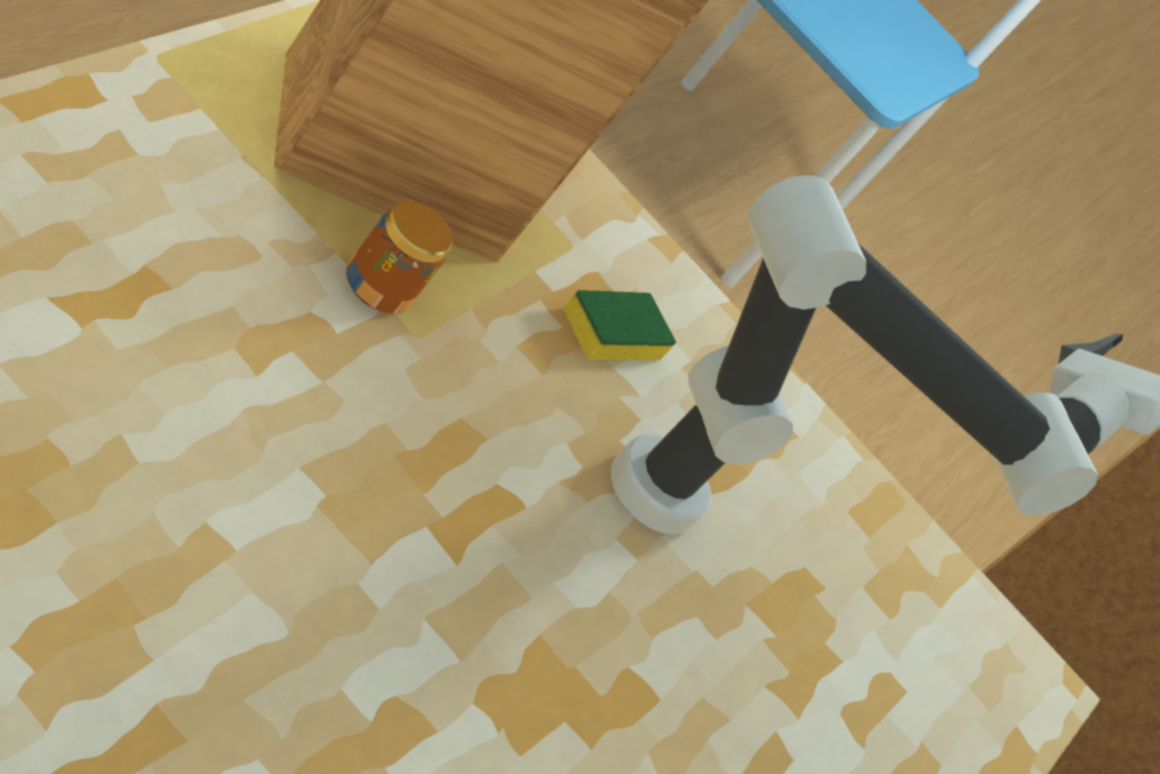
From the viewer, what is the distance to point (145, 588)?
1651 millimetres

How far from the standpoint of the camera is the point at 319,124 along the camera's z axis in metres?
2.031

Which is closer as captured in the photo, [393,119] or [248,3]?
[393,119]

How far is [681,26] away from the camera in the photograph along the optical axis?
6.425ft

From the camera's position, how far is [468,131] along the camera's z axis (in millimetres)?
2044

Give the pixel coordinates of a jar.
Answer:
[400,256]

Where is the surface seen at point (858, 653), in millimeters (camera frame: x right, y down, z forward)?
(291, 279, 2111)

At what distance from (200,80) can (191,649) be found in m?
0.702

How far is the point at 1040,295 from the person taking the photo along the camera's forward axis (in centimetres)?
425.9

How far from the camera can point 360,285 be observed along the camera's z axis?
6.577ft

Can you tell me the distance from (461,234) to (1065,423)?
0.658m

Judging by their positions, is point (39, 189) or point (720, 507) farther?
point (720, 507)

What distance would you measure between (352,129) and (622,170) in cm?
166.1

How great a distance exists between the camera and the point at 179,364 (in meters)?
1.828

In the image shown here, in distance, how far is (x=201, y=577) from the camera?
1.691 meters

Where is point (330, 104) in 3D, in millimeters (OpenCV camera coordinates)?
(-249, -281, 2013)

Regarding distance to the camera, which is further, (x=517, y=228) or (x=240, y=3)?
(x=240, y=3)

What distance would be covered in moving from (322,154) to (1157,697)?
1.617 metres
